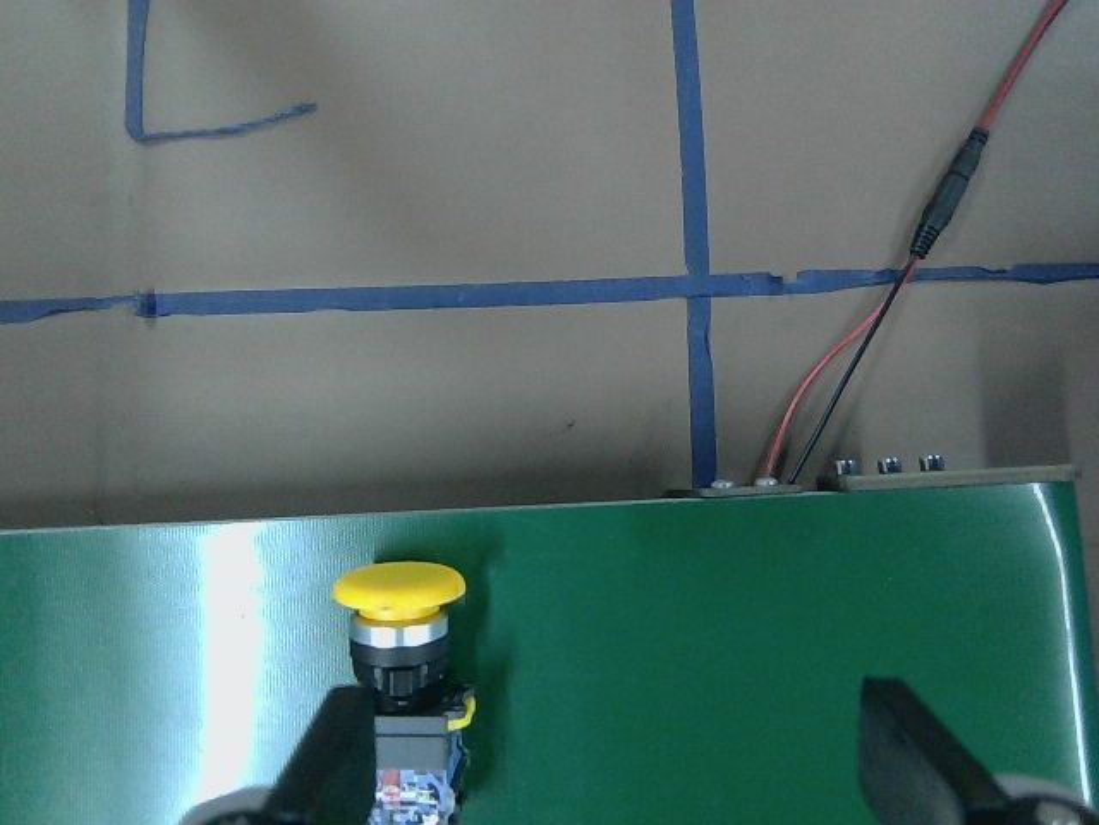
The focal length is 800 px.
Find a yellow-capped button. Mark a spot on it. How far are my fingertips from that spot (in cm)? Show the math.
Where the fingertips would meet: at (611, 700), depth ≈ 16.0 cm
Yellow-capped button: at (395, 592), depth ≈ 24.0 cm
Ahead = object depth − fingertip depth = 24.0 − 16.0 = 8.0 cm
Right of the fingertips ≈ -5.9 cm
Down from the fingertips ≈ -0.4 cm
Straight-line distance = √(ahead² + right² + down²) = √(8.0² + (-5.9)² + (-0.4)²) = 9.9 cm
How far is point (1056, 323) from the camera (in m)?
0.332
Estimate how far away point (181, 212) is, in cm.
34.7
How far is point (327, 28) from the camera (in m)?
0.352
